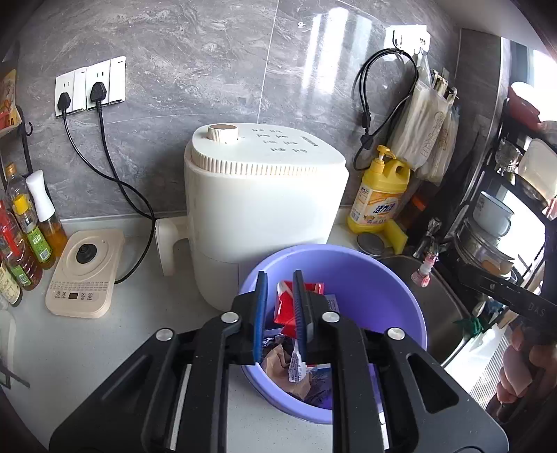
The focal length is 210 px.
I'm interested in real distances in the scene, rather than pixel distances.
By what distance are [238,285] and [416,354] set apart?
246 millimetres

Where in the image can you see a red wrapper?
(289, 303)

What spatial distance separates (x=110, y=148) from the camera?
1.007 ft

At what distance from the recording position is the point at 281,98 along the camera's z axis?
14.33 inches

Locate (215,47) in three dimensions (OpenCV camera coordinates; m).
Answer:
(-0.109, -0.305, 0.266)

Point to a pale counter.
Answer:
[87,348]

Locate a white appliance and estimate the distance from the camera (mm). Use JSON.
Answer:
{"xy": [265, 195], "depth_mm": 205}

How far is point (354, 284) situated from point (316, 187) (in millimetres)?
136

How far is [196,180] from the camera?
0.199 metres

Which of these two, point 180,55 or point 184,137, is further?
point 184,137

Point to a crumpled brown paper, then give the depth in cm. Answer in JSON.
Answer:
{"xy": [279, 362], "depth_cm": 19.0}

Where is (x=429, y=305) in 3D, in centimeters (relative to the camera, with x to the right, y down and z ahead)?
(41.5, 22.4, 45.1)

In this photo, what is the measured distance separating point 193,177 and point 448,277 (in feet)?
2.099

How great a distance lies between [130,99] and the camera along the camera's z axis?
26.9 centimetres

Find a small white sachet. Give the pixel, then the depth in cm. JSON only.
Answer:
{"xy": [296, 366], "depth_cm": 17.4}

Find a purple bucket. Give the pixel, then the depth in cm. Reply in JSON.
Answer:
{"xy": [369, 293], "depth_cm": 24.9}

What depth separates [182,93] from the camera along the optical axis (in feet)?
0.993

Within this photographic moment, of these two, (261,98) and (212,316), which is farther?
(261,98)

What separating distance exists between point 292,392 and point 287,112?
446 millimetres

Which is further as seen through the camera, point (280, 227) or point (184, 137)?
point (184, 137)

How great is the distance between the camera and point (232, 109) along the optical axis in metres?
0.352

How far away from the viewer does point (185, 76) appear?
0.285 metres

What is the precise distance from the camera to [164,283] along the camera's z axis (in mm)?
350
